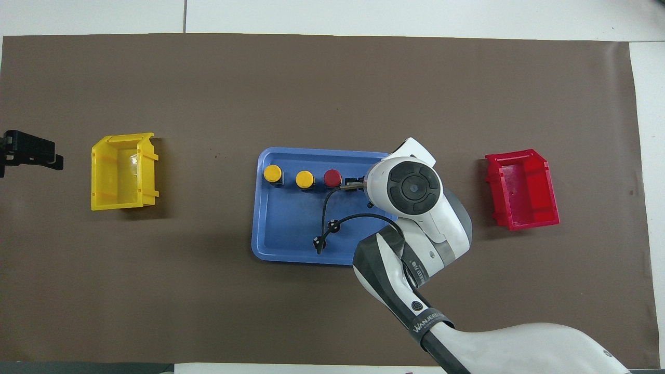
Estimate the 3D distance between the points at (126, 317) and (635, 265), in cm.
118.9
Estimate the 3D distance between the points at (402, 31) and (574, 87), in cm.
45.0
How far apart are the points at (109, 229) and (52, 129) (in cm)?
29.6
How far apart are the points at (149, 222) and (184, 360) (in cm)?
32.7
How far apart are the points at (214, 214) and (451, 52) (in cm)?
70.7
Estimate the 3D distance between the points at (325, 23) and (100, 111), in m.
0.60
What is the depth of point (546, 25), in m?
0.91
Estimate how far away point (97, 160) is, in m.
0.80
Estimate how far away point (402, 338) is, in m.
0.82
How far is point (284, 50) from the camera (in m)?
0.89
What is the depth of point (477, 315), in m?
0.82
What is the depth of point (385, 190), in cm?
46.2
